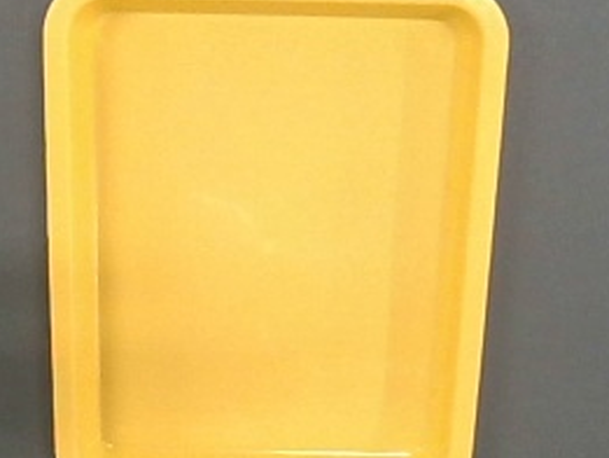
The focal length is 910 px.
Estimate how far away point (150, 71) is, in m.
0.544
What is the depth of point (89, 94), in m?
0.541
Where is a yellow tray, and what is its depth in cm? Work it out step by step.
Position in the image: (264, 251)
Edge pixels: (47, 236), (490, 247)
Span in the image = √((490 - 47)² + (247 - 236)²) = 443 px
Actual span ≈ 26.5 cm
Depth = focal length · actual span / span in the image = 910 · 26.5 / 443 = 54.4 cm
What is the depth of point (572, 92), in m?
0.542
